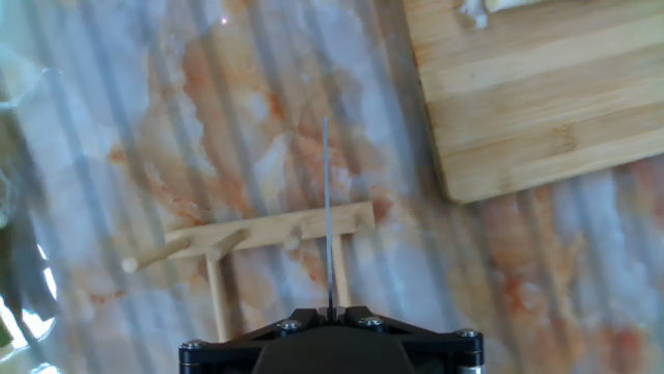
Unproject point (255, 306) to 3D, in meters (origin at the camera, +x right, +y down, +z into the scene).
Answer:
(-0.064, 0.089, 0.371)

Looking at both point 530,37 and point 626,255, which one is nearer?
point 530,37

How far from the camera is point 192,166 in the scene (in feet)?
1.191

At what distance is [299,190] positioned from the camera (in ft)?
1.199

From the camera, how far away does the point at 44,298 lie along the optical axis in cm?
36.6

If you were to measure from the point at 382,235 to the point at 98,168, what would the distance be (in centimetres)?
22.6

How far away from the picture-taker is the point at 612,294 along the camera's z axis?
1.221 ft

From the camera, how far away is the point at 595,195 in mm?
367

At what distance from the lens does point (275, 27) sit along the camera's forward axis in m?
0.357

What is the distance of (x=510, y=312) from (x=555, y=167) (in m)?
0.118

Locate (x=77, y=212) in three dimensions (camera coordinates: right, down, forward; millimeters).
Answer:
(-200, 14, 363)

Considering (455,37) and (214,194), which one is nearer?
(455,37)

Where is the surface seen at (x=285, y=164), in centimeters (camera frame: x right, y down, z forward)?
(-3.9, -2.3, 36.4)

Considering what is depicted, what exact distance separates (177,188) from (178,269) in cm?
6.3

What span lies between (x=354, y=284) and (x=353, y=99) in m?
0.145

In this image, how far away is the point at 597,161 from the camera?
0.350 metres

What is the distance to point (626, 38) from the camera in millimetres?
343

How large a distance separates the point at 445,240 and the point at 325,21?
0.193m

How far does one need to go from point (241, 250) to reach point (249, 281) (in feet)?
0.081

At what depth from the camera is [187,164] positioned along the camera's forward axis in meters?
0.363
